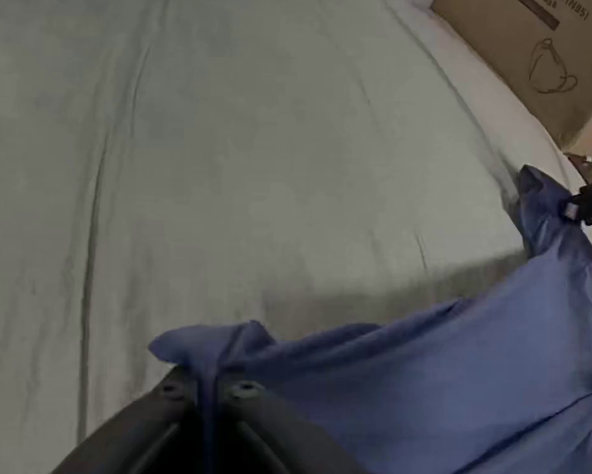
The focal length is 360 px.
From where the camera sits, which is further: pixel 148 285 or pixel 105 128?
pixel 105 128

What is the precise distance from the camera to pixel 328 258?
289 millimetres

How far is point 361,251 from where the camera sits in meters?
0.31

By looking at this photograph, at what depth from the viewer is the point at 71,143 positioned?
25.6 cm

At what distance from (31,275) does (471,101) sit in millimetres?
715

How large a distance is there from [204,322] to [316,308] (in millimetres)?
83

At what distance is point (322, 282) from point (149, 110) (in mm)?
223

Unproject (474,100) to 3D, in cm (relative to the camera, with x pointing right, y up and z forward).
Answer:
(35.7, 25.1, 62.3)

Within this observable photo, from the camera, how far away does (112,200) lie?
0.801ft

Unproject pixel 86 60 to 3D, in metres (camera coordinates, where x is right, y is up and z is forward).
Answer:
(-0.224, 0.200, 0.320)

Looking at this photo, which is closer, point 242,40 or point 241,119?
point 241,119

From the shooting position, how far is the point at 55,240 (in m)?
0.21

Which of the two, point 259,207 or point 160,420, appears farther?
point 259,207

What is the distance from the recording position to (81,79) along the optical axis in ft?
0.99

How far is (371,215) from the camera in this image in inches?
13.14

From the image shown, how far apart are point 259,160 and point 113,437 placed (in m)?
0.28

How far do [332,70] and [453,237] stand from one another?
0.27 meters

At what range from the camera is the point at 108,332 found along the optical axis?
0.20 m

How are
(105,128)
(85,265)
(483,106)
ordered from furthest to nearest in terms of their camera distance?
1. (483,106)
2. (105,128)
3. (85,265)

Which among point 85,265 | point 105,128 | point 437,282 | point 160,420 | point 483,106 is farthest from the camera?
point 483,106

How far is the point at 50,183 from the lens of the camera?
0.756ft

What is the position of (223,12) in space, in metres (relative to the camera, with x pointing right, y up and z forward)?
(-0.095, 0.347, 0.476)

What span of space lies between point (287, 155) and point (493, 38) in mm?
717
